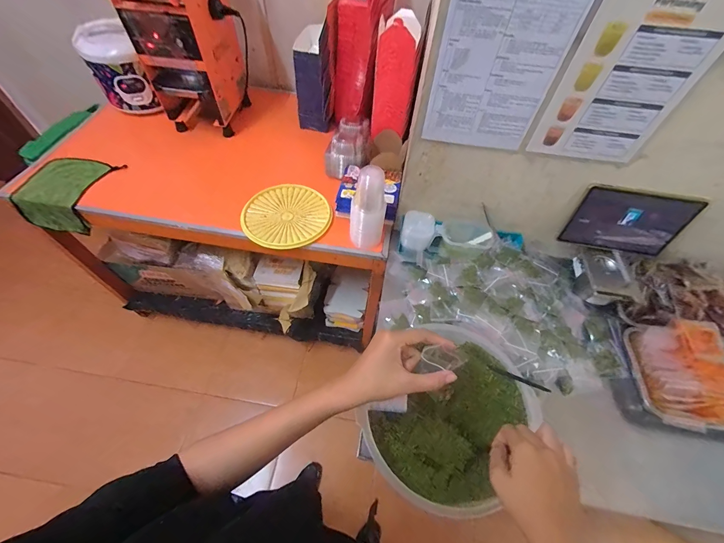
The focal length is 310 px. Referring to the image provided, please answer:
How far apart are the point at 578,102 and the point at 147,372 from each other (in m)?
1.96

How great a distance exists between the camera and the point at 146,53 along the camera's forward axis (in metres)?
0.91

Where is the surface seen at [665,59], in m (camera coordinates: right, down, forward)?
(0.497, -0.346, 0.509)

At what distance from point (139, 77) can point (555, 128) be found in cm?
127.1

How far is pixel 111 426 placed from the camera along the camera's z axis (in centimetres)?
154.9

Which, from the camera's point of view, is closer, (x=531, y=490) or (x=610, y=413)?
(x=531, y=490)

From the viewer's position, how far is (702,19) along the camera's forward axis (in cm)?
46.2

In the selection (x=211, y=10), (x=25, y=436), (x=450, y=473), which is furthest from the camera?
(x=25, y=436)

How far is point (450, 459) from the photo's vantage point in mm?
432

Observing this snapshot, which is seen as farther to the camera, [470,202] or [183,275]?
[183,275]

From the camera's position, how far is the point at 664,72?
20.61 inches

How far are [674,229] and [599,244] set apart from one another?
0.489ft

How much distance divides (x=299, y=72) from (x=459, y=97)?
0.66m

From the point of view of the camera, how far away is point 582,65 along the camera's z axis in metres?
0.53

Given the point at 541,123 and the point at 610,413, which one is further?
the point at 610,413

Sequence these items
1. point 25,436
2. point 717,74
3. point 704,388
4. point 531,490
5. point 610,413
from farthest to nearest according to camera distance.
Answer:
point 25,436 → point 610,413 → point 704,388 → point 717,74 → point 531,490

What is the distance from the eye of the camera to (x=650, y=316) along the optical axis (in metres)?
0.73

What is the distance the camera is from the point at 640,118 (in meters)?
0.59

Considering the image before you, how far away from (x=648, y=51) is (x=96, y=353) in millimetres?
2184

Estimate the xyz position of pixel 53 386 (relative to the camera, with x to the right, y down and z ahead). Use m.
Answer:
(-1.532, 0.574, 1.558)

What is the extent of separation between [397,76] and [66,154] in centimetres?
117.9

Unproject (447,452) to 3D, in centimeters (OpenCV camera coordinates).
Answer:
(12.0, 25.2, 43.5)

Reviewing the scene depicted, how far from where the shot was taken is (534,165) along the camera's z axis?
2.298 feet
